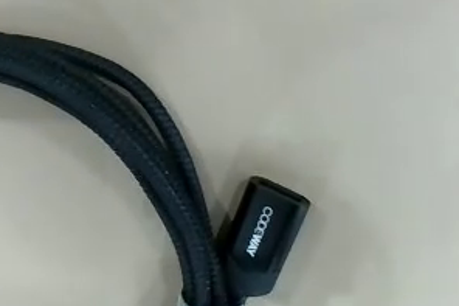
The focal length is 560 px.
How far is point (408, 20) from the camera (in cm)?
13.5
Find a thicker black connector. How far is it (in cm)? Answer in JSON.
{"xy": [272, 212], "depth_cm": 14.9}
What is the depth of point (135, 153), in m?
0.137
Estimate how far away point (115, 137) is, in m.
0.135
